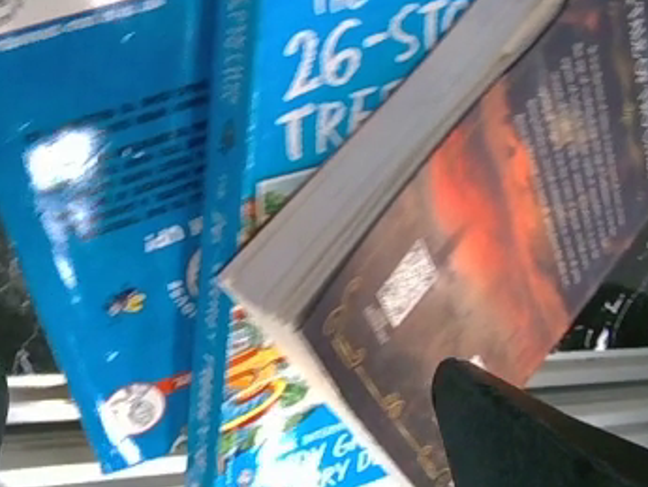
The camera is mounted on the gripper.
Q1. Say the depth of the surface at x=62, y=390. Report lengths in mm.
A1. 266 millimeters.

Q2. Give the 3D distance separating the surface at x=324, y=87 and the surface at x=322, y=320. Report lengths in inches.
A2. 2.6 inches.

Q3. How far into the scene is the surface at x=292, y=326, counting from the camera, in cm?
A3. 19.0 centimeters.

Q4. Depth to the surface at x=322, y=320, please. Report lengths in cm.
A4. 19.5 centimeters.

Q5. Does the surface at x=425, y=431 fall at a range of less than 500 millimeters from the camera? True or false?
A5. True.

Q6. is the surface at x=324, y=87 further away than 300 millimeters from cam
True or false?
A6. False.

